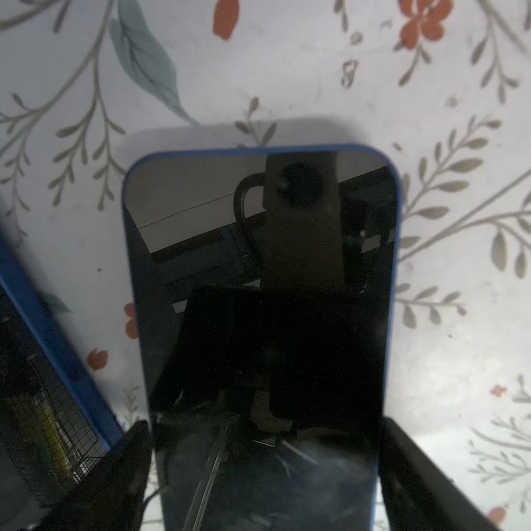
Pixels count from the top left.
Question: Q: in the gripper frame, how should the end effector translate to align with the blue-edged phone at (263, 275)? [metres] Number only. Count right and up as positive.
Answer: 0.001, 0.049

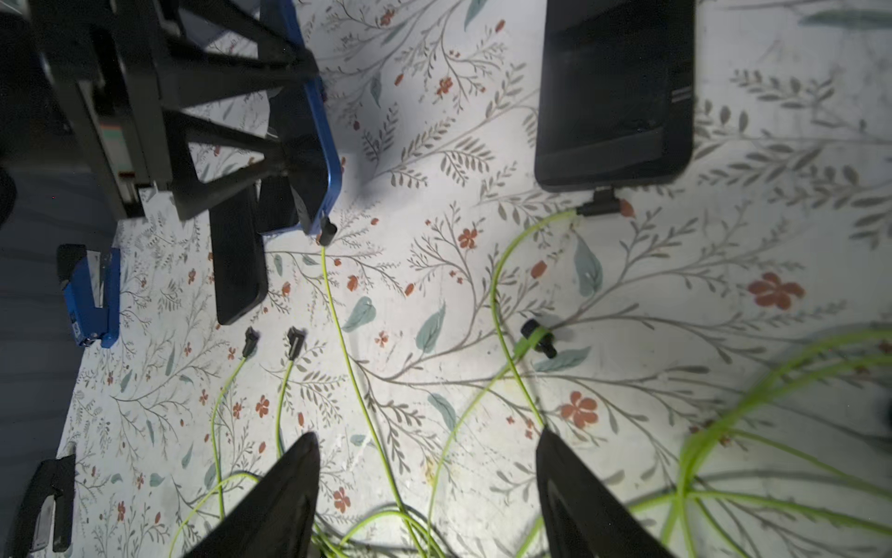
Question: Q: in the gripper frame, how should the end effector translate to align with the straight plug at (326, 232)? [metres] Number only. Positive means right and up.
Answer: -0.063, 0.026

